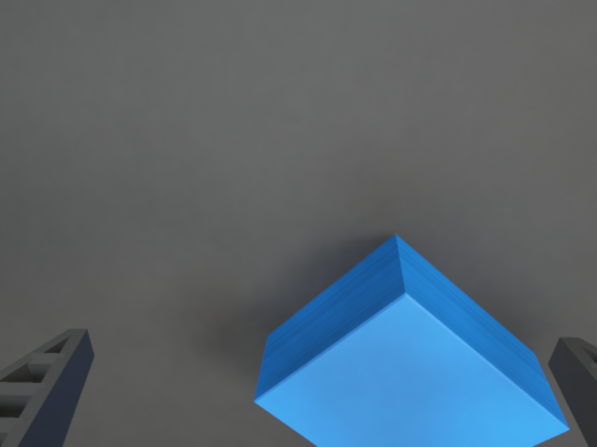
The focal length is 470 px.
Along the direction of approach, how far does the box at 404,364 lie ahead of the tips? Reply in plain English. -> Still 6.0 cm.
Tell me if the box is further right than the fingers. -> Yes
in gripper frame, up/down to the box? Reply in plain English. -> 7.6 cm down.
The point at 445,67 closer than 5 cm to the fingertips? -> No
Which way is the point at 238,44, left or right of the gripper jaws? Reply in plain English. -> I'm going with left.
Check whether the point at 303,381 sits less than 6 cm away from the jaw tips. -> No
how far up or down should you move the gripper, in its own frame, to line up on the point at 238,44? Reply in plain English. -> Nudge it 4.2 cm up.
